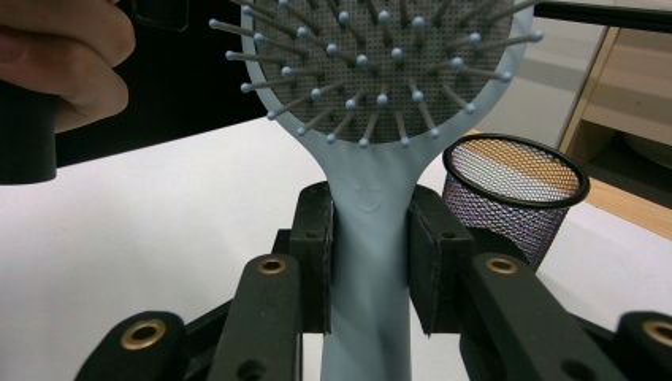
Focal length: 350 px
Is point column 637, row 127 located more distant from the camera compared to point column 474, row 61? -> Yes
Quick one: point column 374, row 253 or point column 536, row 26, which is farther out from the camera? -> Point column 536, row 26
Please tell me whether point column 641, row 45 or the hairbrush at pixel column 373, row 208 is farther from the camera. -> Point column 641, row 45
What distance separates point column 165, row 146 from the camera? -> 18.0 inches
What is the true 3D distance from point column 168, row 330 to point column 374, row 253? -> 2.0 inches
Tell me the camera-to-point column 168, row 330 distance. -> 2.2 inches
